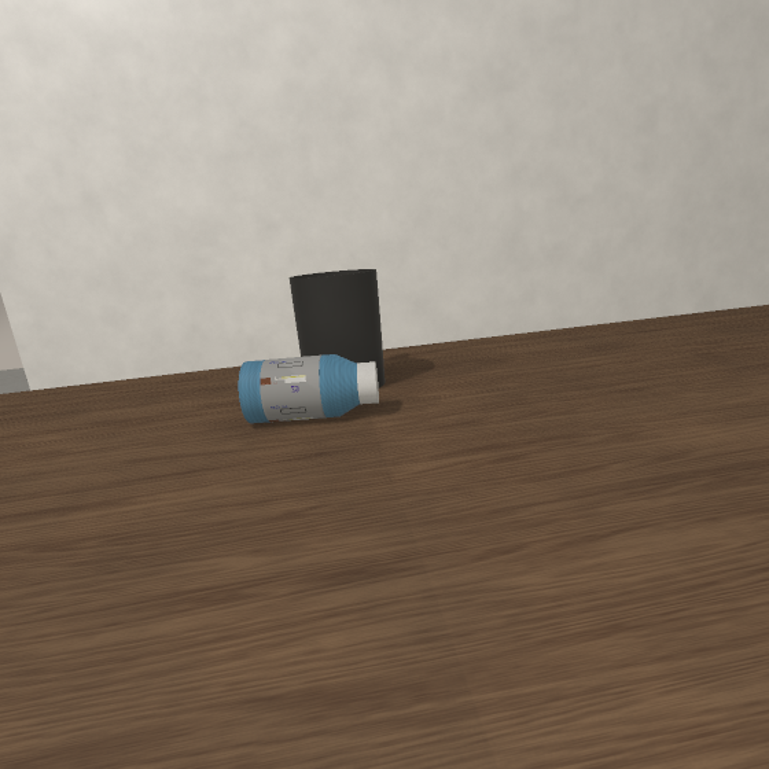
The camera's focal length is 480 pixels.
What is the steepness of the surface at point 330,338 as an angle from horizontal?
89 deg.
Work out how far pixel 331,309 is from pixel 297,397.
8.5 centimeters.
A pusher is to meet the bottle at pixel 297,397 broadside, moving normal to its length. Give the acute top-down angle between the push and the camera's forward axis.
1 deg.
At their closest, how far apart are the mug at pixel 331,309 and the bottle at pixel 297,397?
2.0 centimeters.
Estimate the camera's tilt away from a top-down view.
74 deg.
